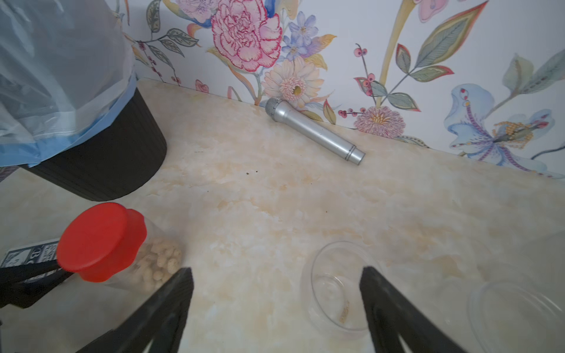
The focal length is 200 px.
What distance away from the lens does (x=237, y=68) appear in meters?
0.45

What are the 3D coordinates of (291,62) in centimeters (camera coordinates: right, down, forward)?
(3.0, -19.4, 38.5)

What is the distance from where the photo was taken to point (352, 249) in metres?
0.30

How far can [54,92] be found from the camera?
0.703 feet

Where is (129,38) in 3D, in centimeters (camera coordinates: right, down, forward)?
(-39.0, -32.3, 52.3)

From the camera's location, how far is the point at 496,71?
27.2 centimetres

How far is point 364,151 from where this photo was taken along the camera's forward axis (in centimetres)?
39.8

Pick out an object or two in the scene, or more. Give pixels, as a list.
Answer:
- printed dark-blue card pack (27,256)

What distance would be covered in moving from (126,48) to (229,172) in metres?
0.23

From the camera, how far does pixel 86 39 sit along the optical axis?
0.723 ft

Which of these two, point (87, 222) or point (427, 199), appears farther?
point (427, 199)

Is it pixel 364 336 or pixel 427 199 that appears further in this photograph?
pixel 427 199

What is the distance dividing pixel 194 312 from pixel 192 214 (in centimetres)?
13.9

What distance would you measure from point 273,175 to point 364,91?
0.730ft

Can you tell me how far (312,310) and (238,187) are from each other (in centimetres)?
21.6

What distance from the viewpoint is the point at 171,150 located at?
1.427 feet

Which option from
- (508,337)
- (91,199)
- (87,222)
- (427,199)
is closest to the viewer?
(87,222)

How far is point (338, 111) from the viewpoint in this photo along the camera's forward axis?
41.7 centimetres
